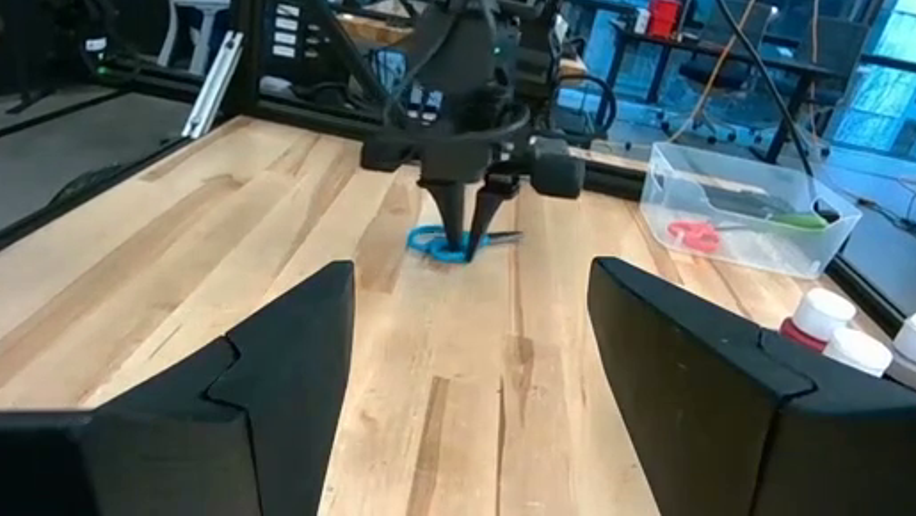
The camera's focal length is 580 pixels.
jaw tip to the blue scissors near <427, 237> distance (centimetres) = 43.5
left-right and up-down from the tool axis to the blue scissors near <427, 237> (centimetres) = 1.6 to the left and 17.6 down
